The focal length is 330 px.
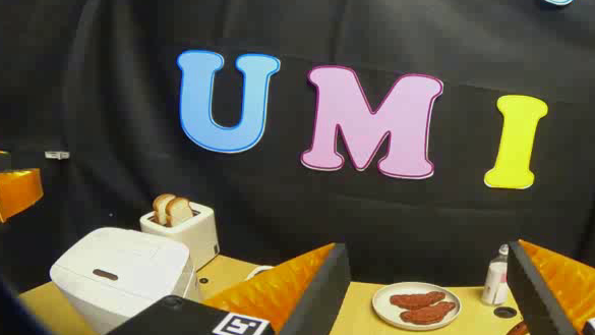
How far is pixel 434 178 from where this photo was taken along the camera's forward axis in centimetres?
83.6

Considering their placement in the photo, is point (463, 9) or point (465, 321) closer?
point (465, 321)

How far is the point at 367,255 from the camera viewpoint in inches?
36.01

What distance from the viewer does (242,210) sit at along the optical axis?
0.98 meters

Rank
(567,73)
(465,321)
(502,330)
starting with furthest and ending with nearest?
(567,73), (465,321), (502,330)

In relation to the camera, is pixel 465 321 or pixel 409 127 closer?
pixel 465 321

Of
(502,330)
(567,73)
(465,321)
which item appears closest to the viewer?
(502,330)

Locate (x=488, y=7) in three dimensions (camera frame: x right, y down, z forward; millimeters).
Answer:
(543, -539, 736)

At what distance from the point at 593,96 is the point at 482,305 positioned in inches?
32.58

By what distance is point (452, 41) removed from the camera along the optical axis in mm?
766

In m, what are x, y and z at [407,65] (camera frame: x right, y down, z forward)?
(0.287, -0.308, 0.796)

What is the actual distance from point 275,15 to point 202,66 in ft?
0.89

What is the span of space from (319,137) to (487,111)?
1.564ft

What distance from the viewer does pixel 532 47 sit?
0.72 metres

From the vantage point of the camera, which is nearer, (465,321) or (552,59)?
(465,321)

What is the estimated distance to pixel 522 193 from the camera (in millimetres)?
796

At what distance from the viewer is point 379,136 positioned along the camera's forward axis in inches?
33.15

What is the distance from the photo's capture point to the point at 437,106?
0.80m

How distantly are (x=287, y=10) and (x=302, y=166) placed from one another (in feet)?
1.62

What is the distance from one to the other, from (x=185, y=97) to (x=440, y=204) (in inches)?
32.00

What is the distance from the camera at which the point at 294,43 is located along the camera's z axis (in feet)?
2.80

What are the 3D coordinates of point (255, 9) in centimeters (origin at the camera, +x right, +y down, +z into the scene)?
(-15.6, -48.9, 84.5)

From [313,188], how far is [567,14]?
3.415 ft
